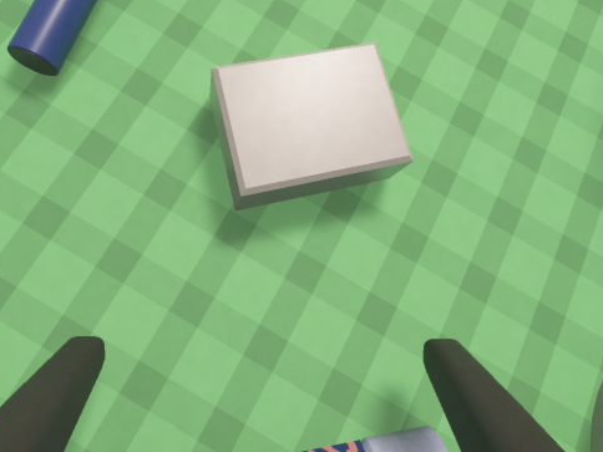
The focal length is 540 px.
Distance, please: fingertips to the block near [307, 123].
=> Approx. 4.1 centimetres
